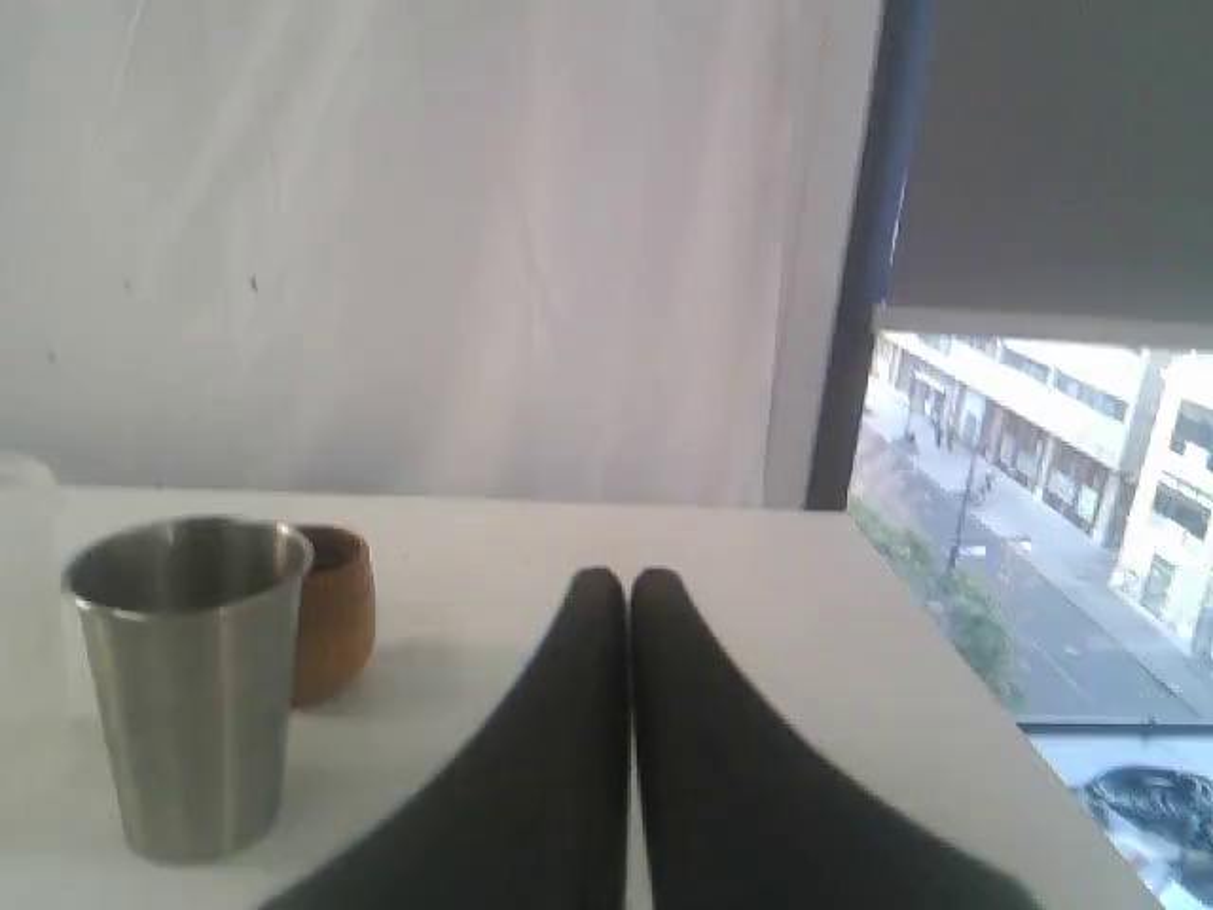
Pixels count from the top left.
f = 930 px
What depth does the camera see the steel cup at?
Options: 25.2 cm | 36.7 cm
36.7 cm
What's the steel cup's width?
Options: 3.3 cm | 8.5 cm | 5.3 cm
8.5 cm
